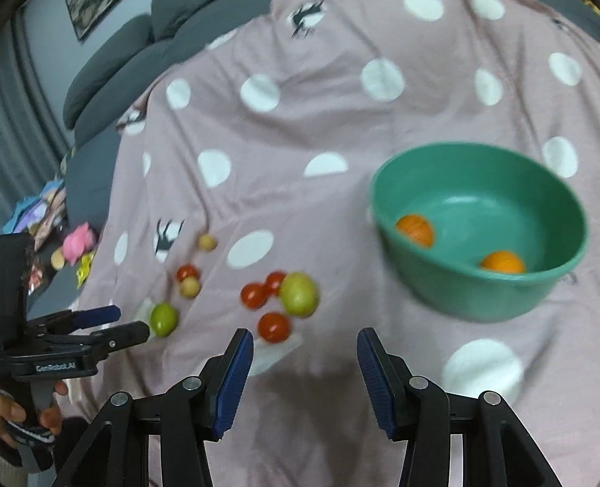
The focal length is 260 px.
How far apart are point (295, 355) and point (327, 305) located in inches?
2.58

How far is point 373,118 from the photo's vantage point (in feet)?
1.203

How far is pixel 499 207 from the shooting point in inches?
9.25

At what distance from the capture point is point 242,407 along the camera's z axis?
0.166 metres

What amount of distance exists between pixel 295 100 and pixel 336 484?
18.39 inches

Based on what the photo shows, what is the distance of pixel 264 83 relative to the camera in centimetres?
36.9

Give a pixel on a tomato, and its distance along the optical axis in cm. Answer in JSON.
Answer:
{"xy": [273, 326], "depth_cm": 20.6}

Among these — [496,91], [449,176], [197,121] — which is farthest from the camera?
[197,121]

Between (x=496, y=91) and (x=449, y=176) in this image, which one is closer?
(x=449, y=176)

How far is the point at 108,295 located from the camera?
39.0 centimetres

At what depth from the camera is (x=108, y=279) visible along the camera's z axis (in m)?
0.427

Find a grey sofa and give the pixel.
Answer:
[111,79]

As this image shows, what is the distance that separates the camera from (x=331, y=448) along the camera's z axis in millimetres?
123

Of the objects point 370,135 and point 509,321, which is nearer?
point 509,321

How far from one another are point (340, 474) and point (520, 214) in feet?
1.001

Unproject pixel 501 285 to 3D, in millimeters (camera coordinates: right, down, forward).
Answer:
(116, 22, 115)

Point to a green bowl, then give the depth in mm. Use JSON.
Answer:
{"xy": [481, 298], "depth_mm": 133}

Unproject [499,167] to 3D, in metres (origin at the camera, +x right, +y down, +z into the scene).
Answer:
(0.223, -0.092, 0.220)

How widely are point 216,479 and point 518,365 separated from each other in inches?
9.47

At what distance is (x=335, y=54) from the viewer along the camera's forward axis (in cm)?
32.3
